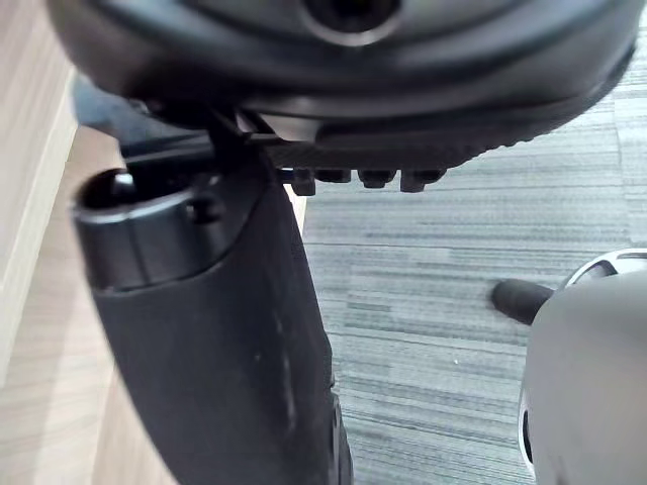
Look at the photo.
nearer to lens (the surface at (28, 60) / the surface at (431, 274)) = The surface at (28, 60)
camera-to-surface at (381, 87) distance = 4.5 cm
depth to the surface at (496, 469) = 49.6 cm
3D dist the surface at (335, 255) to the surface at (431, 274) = 19.8 cm
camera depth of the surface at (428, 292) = 57.6 cm
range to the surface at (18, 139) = 22.2 cm
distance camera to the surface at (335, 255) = 65.0 cm
